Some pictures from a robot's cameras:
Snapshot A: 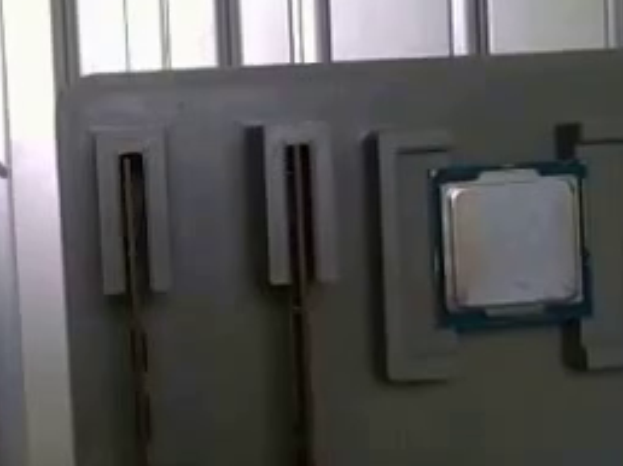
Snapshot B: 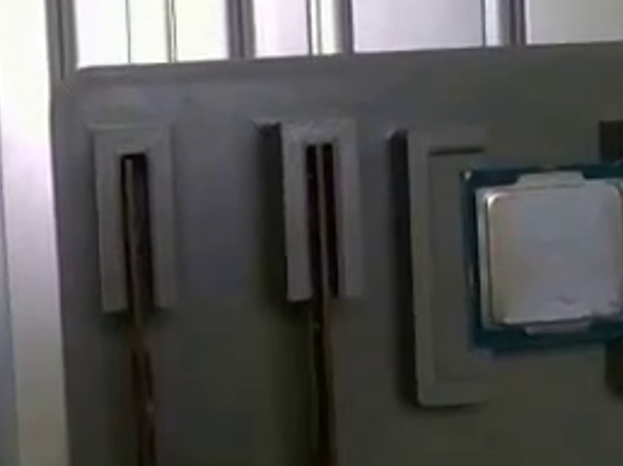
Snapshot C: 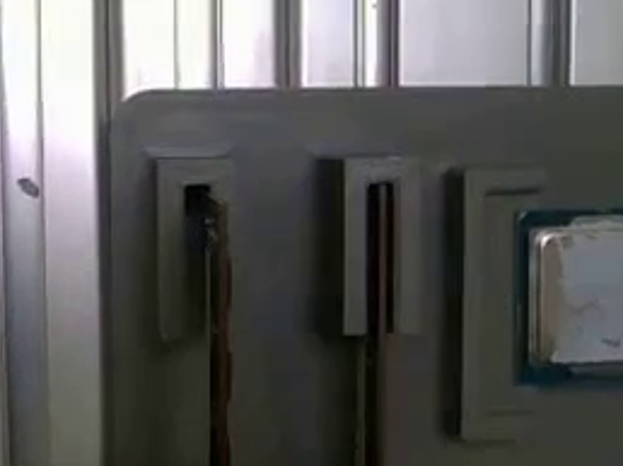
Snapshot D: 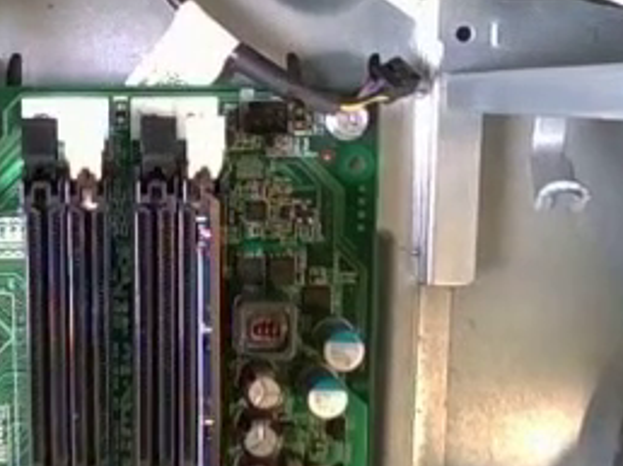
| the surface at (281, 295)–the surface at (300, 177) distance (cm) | 2.3 |
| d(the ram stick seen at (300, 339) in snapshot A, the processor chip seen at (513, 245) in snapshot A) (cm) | 5.3 |
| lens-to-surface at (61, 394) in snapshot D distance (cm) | 17.6 |
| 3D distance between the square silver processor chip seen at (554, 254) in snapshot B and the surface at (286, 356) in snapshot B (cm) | 5.9 |
